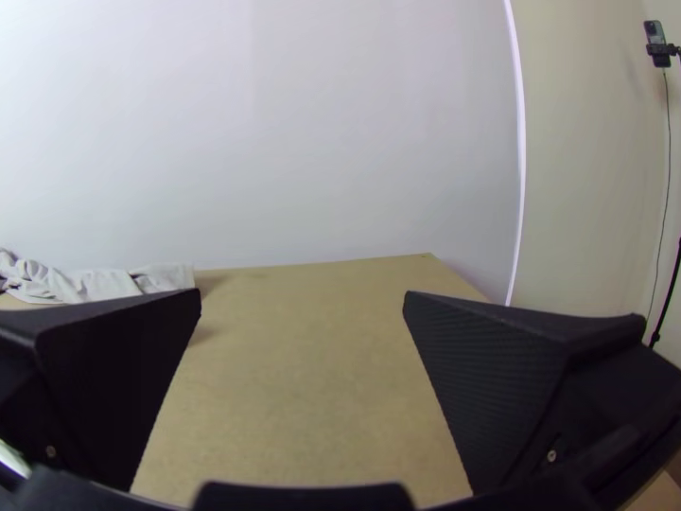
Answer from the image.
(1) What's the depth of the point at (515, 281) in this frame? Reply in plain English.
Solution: Estimated at 742 mm.
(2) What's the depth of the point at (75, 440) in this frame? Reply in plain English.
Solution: Estimated at 41 mm.
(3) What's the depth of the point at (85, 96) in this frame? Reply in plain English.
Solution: Estimated at 419 mm.
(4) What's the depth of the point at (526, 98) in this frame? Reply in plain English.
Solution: Estimated at 602 mm.
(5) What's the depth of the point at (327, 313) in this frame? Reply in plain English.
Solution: Estimated at 406 mm.
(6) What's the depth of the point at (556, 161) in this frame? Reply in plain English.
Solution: Estimated at 669 mm.
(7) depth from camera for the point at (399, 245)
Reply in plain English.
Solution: 641 mm or so.
